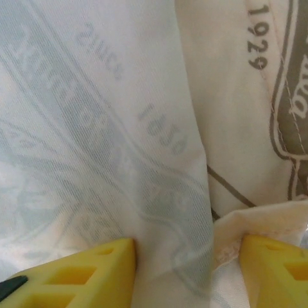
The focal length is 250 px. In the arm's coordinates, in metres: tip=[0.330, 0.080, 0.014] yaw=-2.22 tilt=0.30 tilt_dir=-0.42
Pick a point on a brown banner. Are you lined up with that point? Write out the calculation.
Brown banner: pixel (305, 96)
Where the gripper would land: (190, 249)
Gap right in the picture ≈ 0.039 m
Gap up in the picture ≈ 0.055 m
Picture right, in the arm's axes = (cos(yaw), sin(yaw)) = (cos(-2.22), sin(-2.22)) = (-0.605, -0.797)
Picture up, in the arm's axes = (-sin(yaw), cos(yaw)) = (0.797, -0.605)
Move = gap right × picture right + gap up × picture up = 0.039 × (-0.605, -0.797) + 0.055 × (0.797, -0.605) = (0.020, -0.064) m
Target = tip + move = (0.330, 0.080) + (0.020, -0.064) = (0.350, 0.016) m
Distance to move = √(0.020² + (-0.064)²) = 0.067 m
Lined up (within 0.02 m)? 0.067 ≥ 0.02, so no
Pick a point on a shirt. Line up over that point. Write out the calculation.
Shirt: pixel (77, 128)
Where the gripper would land: (190, 249)
Gap right in the picture ≈ -0.039 m
Gap up in the picture ≈ 0.045 m
Picture right, in the arm's axes = (cos(yaw), sin(yaw)) = (cos(-2.22), sin(-2.22)) = (-0.605, -0.797)
Picture up, in the arm's axes = (-sin(yaw), cos(yaw)) = (0.797, -0.605)
Move = gap right × picture right + gap up × picture up = -0.039 × (-0.605, -0.797) + 0.045 × (0.797, -0.605) = (0.059, 0.004) m
Target = tip + move = (0.330, 0.080) + (0.059, 0.004) = (0.389, 0.084) m
Distance to move = √(0.059² + 0.004²) = 0.059 m
Lined up already (within 0.02 m)? 0.059 ≥ 0.02, so no
